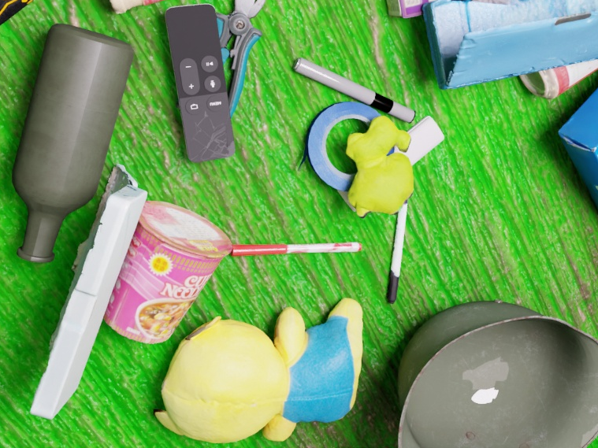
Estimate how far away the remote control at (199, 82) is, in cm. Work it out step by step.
Edge pixels: (188, 4), (211, 159)
Actual size parallel to the image plane ≈ 14.7 cm
Size in the image = √((211 - 188)² + (159 - 4)²) = 157 px
Focal length ≈ 720 px
Depth = focal length × actual size / size in the image = 720 × 14.7 / 157 = 67.4 cm
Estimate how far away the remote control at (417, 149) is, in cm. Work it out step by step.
Edge pixels: (345, 203), (438, 125)
Actual size parallel to the image plane ≈ 13.1 cm
Size in the image = √((438 - 345)² + (203 - 125)²) = 121 px
Depth = focal length × actual size / size in the image = 720 × 13.1 / 121 = 78.0 cm
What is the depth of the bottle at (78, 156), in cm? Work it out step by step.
Edge pixels: (93, 31), (33, 262)
Actual size parallel to the image plane ≈ 21.0 cm
Size in the image = √((93 - 33)² + (262 - 31)²) = 239 px
Depth = focal length × actual size / size in the image = 720 × 21.0 / 239 = 63.3 cm
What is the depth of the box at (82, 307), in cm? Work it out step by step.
Edge pixels: (129, 173), (40, 416)
Actual size parallel to the image plane ≈ 22.8 cm
Size in the image = √((129 - 40)² + (416 - 173)²) = 259 px
Depth = focal length × actual size / size in the image = 720 × 22.8 / 259 = 63.4 cm
